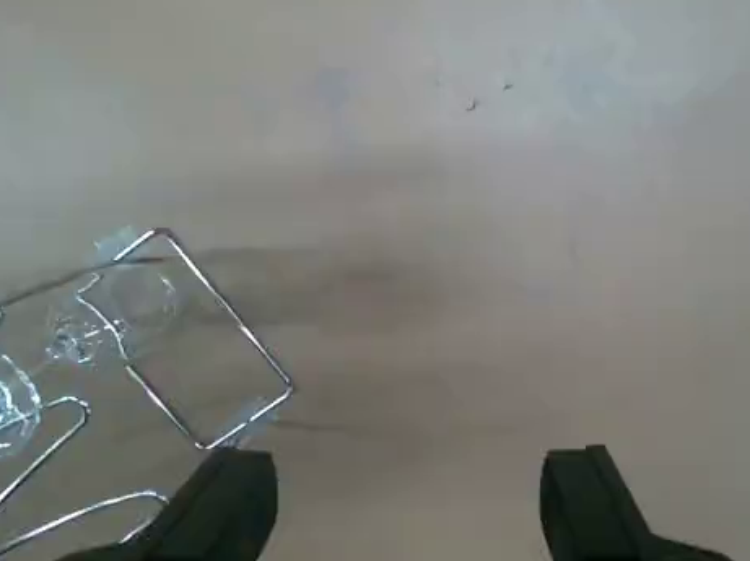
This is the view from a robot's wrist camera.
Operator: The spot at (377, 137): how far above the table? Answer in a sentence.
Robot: The spot at (377, 137) is 0.000 metres above the table.
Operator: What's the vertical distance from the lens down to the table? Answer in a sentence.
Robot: The camera is 0.564 metres above the table.
